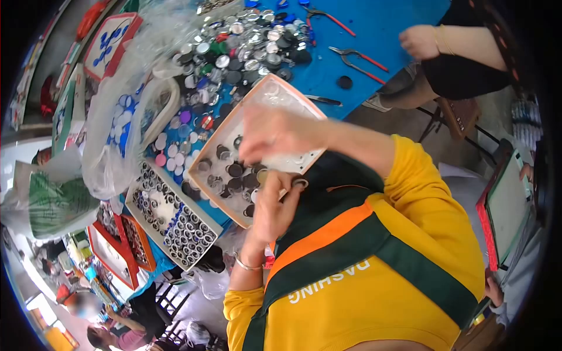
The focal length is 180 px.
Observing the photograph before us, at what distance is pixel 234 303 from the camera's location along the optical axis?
0.288m

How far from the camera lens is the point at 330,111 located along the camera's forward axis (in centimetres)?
35.6

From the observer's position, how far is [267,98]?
35.8 centimetres

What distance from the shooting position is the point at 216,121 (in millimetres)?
381

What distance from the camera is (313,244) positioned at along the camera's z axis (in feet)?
0.852

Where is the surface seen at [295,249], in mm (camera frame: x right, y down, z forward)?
(37, 111, 274)

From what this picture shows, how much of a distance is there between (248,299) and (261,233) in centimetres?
15.4

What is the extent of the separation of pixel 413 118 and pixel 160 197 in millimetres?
1276

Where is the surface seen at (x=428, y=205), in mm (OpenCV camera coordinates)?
(222, 35, 183)

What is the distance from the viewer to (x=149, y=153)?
410 millimetres

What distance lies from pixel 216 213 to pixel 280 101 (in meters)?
0.304

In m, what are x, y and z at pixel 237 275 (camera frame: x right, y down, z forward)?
(-0.069, 0.185, 0.312)

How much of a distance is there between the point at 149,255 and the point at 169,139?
0.393 meters

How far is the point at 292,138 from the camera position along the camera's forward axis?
0.216 metres

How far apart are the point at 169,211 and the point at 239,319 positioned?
330 millimetres

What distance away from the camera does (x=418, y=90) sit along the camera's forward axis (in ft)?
1.480

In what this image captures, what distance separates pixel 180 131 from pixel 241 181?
20.3 centimetres

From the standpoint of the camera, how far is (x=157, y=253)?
47.7 cm
